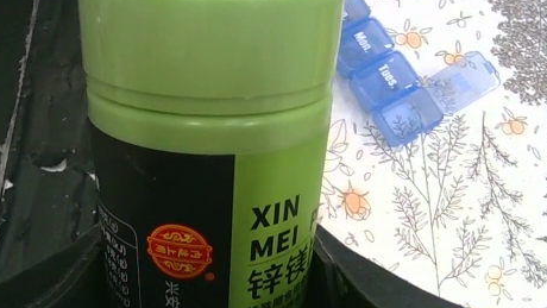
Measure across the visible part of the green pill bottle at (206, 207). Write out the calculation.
Physical span ≈ 4.4 cm
Endpoints: (99, 207), (316, 207)
Span in pixels = 316 - 99 = 217 px
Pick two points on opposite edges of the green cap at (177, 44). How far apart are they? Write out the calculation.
Physical span ≈ 4.4 cm
Endpoints: (82, 44), (338, 44)
Span in pixels = 338 - 82 = 256 px
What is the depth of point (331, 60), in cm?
8.1
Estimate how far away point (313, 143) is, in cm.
8.5
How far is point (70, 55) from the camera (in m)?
0.324
